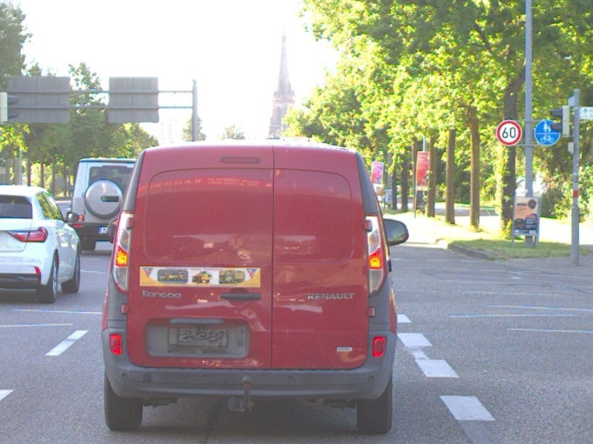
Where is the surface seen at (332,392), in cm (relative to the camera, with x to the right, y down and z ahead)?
(20, 96, 1243)

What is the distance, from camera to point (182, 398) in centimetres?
1244

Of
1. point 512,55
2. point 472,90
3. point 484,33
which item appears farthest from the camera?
point 472,90

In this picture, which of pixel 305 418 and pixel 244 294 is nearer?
pixel 244 294

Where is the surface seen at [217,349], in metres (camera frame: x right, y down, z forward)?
(-0.44, 0.71, 12.42)

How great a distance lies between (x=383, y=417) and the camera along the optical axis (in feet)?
42.0

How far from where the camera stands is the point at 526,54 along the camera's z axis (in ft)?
183

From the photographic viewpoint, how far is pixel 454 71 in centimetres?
6594

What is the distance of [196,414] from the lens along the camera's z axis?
14.1 meters

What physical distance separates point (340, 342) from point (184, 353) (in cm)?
88

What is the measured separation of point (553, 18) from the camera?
5376 centimetres

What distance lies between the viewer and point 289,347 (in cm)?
1240

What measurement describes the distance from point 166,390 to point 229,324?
52 centimetres

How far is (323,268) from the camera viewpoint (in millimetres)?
12459

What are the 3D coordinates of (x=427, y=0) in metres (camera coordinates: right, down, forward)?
(3.50, -5.88, 58.89)

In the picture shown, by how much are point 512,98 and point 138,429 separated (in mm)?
47656

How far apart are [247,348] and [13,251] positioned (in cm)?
1343

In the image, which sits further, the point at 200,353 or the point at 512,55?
the point at 512,55

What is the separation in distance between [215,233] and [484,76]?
165 ft

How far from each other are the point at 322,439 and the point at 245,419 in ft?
3.54

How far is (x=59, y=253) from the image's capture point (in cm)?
2574

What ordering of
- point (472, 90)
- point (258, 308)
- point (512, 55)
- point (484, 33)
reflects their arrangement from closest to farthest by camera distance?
point (258, 308)
point (484, 33)
point (512, 55)
point (472, 90)

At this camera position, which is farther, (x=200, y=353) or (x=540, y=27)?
(x=540, y=27)
